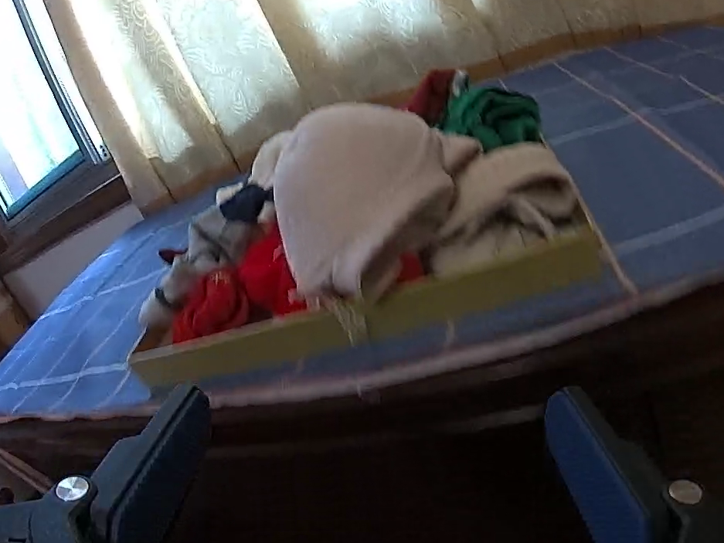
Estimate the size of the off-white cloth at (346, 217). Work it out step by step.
Actual size ≈ 11.5 cm
Endpoints: (306, 296), (402, 111)
Size in the image = √((402 − 306)² + (296 − 111)²) = 208 px
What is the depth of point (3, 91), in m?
0.953
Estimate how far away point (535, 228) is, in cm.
23.7
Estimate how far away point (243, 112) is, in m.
0.771
